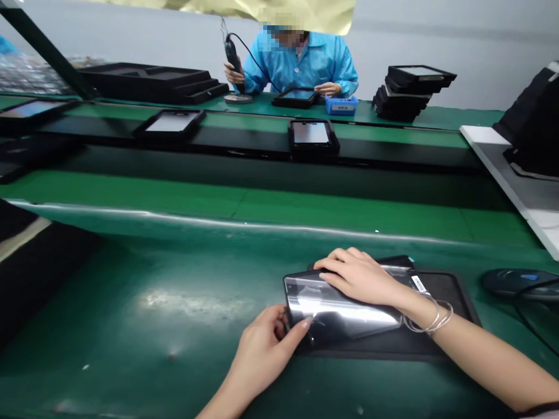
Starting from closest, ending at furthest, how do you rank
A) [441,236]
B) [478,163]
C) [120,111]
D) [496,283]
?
[496,283] < [441,236] < [478,163] < [120,111]

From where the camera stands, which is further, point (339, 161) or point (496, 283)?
point (339, 161)

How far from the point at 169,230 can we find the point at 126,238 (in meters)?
0.071

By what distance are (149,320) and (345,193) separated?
1.528ft

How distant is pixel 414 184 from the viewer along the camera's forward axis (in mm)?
506

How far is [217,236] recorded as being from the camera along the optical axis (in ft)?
1.424

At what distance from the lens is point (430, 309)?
211 millimetres

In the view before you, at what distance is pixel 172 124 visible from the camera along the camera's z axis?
2.672 ft

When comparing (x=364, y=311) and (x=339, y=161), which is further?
(x=339, y=161)

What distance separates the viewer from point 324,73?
96.2 centimetres

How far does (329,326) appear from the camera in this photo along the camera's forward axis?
0.271 metres

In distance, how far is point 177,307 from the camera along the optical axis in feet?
1.153

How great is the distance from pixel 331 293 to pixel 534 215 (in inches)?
19.96

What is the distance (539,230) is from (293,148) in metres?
0.657

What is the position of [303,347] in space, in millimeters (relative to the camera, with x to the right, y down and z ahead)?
(32, 243, 272)

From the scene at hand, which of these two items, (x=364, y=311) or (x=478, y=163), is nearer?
(x=364, y=311)

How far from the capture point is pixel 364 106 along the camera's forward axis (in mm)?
941

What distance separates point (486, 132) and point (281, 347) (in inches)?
40.04

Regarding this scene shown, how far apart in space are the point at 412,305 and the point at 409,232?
0.716ft

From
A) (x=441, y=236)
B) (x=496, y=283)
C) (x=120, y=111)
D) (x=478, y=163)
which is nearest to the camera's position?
(x=496, y=283)

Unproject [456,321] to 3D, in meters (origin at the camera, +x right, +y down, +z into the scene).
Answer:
(0.205, 0.175, 0.202)

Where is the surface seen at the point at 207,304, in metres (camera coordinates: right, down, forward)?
(-0.104, 0.190, 0.345)

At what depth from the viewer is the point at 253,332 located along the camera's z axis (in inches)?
10.00
